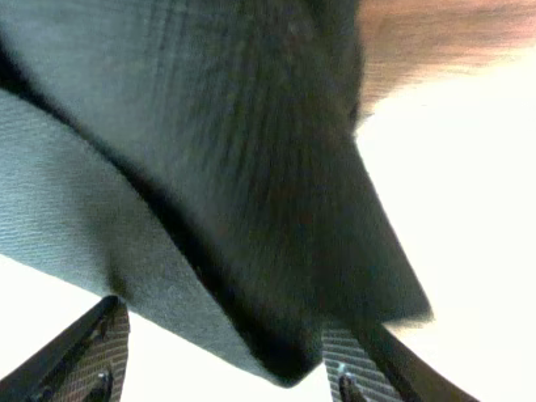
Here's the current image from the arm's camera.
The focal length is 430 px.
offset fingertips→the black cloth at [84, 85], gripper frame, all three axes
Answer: Left by 33 millimeters / up by 47 millimeters / forward by 26 millimeters.
